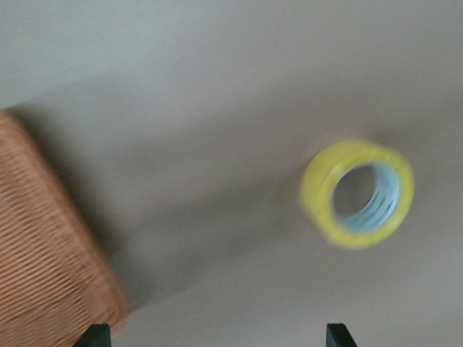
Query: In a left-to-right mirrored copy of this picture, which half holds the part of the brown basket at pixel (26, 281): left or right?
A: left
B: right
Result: B
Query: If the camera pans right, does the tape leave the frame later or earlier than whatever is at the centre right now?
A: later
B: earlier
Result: A
